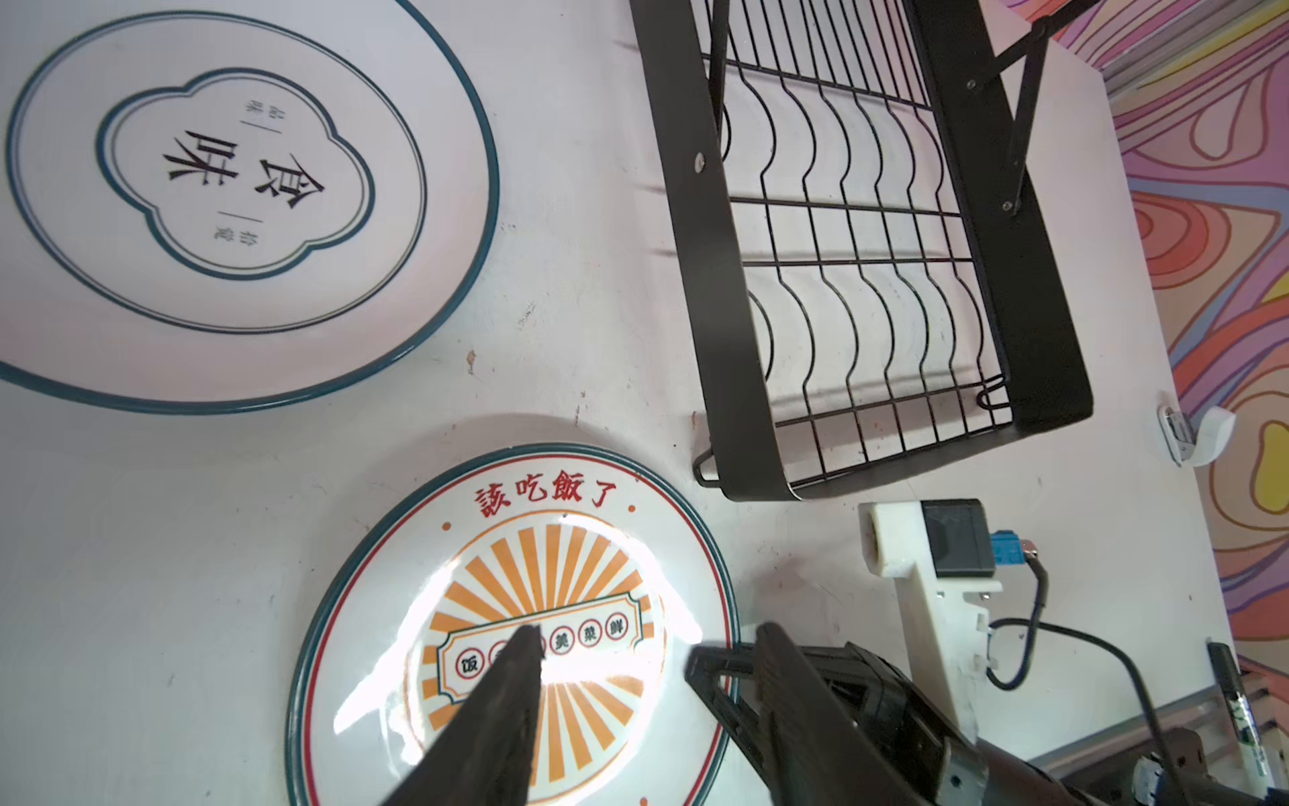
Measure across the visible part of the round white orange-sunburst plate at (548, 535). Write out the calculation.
True span ≈ 18.1 cm
Edges: (311, 625), (736, 624)
Span in the image = √((736 - 311)² + (625 - 624)²) = 425 px
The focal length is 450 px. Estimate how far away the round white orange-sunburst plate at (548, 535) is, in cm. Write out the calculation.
Distance = focal length × true span / span in the image = 450 × 18.1 / 425 = 19.2 cm
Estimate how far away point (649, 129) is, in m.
0.280
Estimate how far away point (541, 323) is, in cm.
23.2
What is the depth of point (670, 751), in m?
0.213
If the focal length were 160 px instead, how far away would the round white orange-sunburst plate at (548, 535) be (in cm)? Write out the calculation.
Distance = focal length × true span / span in the image = 160 × 18.1 / 425 = 6.8 cm
